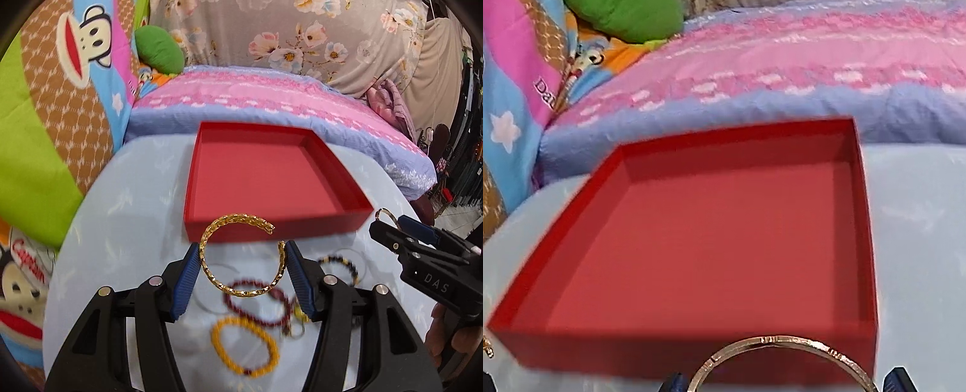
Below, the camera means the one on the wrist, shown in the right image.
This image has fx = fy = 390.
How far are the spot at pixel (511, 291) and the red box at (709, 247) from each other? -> About 15.5 centimeters
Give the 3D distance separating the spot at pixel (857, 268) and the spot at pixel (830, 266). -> About 1.8 centimeters
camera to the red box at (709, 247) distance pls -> About 30.6 centimeters
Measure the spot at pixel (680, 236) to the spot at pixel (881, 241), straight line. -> About 16.1 centimeters
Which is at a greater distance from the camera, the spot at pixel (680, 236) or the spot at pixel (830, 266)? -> The spot at pixel (680, 236)
